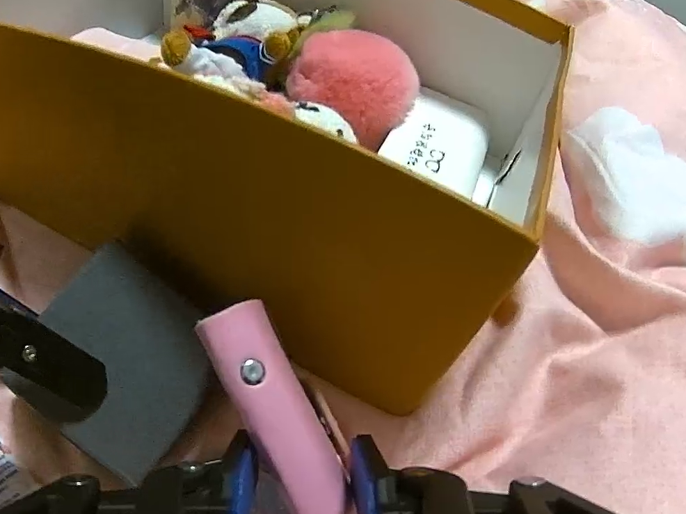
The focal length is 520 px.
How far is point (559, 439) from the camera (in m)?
0.17
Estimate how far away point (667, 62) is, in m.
0.29
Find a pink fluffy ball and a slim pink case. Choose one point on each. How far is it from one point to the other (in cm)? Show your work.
Pink fluffy ball: pixel (357, 77), depth ≈ 26.7 cm
Slim pink case: pixel (274, 404), depth ≈ 12.3 cm
Difference in the image plane ≈ 16.0 cm
Depth difference = 26.7 − 12.3 = 14.4 cm
Distance = √(difference in the image plane² + depth difference²) = √(16.0² + 14.4²) = 21.5 cm
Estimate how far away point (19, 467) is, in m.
0.20
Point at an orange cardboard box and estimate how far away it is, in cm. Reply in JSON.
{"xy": [246, 216], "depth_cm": 17.2}
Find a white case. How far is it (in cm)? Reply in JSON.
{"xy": [437, 150], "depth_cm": 28.1}
